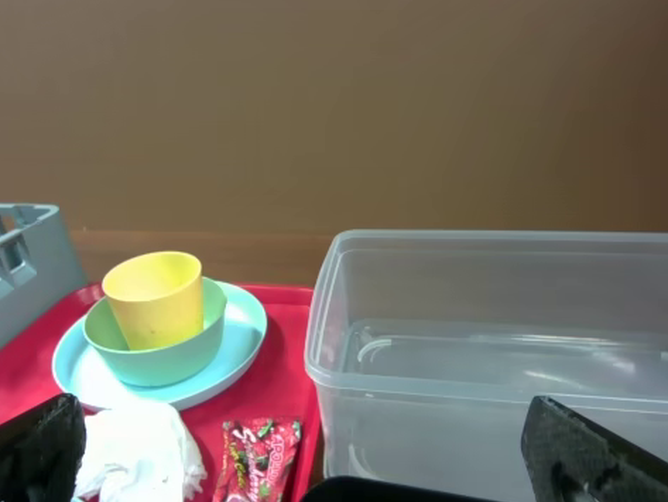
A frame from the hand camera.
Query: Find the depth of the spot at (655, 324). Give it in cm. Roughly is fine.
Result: About 38 centimeters from the camera.
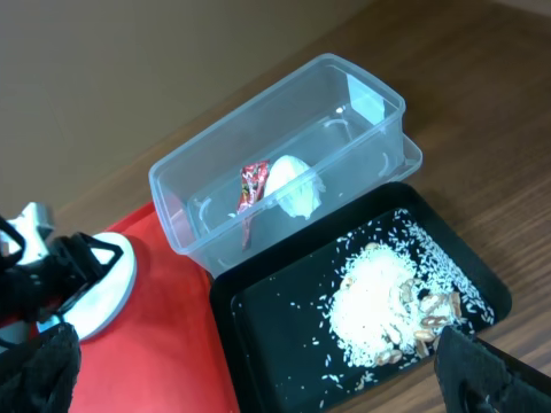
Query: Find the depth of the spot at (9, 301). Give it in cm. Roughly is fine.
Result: About 34 centimeters from the camera.
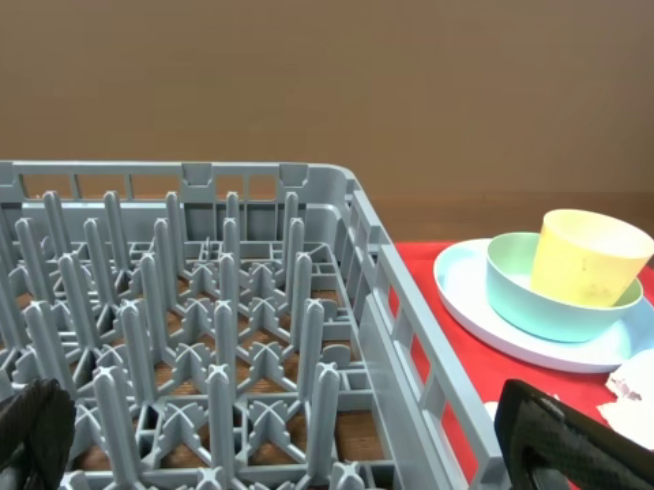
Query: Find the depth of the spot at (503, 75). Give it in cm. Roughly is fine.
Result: About 60 centimeters from the camera.
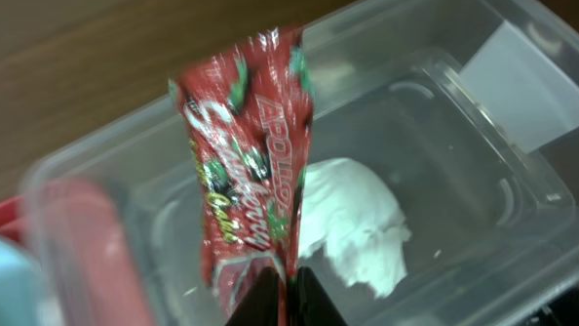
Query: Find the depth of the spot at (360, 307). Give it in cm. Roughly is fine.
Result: About 23 centimeters from the camera.
